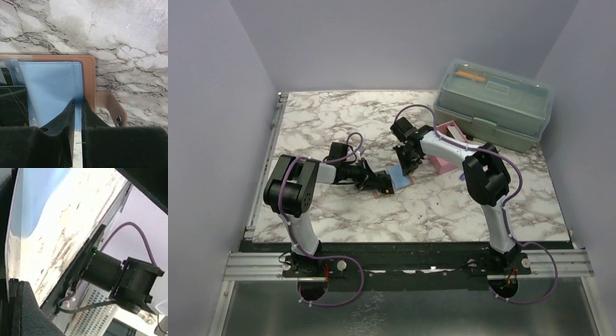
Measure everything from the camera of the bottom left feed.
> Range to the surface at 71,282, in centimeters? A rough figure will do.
54 cm.
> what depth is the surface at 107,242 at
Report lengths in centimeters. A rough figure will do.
92 cm.
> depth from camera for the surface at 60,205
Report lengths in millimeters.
265 mm.
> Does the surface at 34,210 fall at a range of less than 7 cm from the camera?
No.
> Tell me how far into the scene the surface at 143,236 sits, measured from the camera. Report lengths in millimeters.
883 mm.
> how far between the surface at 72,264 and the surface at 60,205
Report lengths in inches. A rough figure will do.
10 in.
